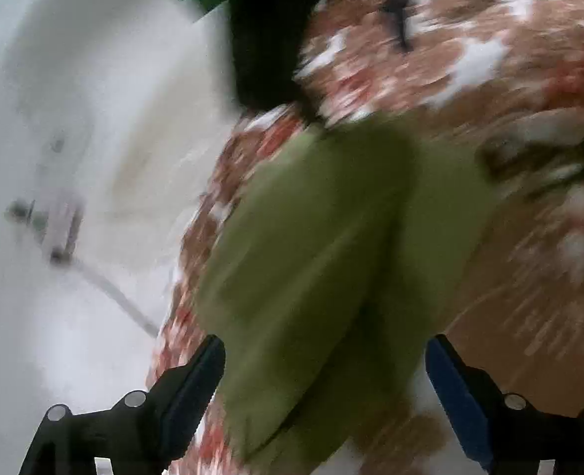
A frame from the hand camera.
Next: pixel x=162, y=289 or the point near x=567, y=256, which is closer to the camera? Answer: the point near x=567, y=256
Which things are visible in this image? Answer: Green cloth, brown patterned surface, black gripper fingers, blurry dark objects
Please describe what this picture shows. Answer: A folded green cloth lies on a brown patterned surface, with dark gripper fingers visible at the lower edge and blurry dark objects near the top.
Depth estimate for pixel x=204, y=177, please. Answer: 82.3 cm
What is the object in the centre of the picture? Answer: It is a piece of folded green cloth.
